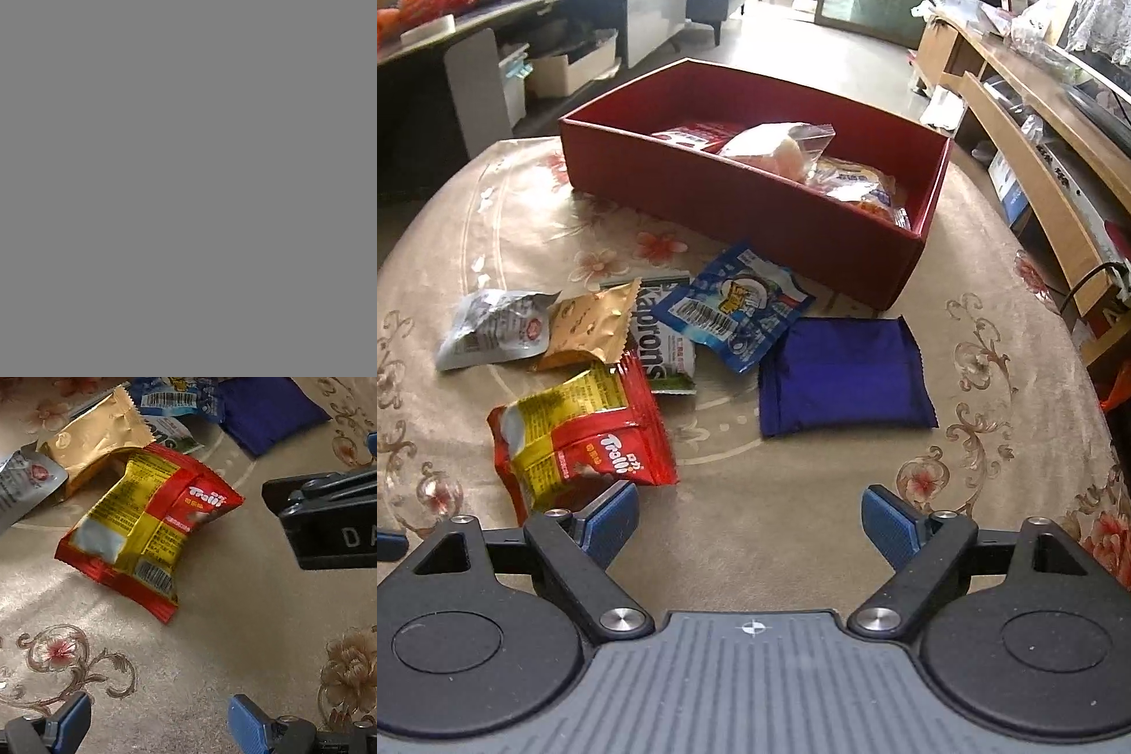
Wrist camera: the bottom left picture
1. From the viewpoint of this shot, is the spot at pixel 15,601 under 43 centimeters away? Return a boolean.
true
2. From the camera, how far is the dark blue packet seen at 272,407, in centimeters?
26.3 centimeters
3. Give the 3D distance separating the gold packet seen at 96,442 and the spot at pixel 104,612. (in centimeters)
10.5 centimeters
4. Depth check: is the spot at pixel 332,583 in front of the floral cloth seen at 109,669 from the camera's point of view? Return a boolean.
false
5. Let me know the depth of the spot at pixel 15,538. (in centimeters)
19.7 centimeters
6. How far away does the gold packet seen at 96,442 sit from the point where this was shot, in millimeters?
201 millimeters
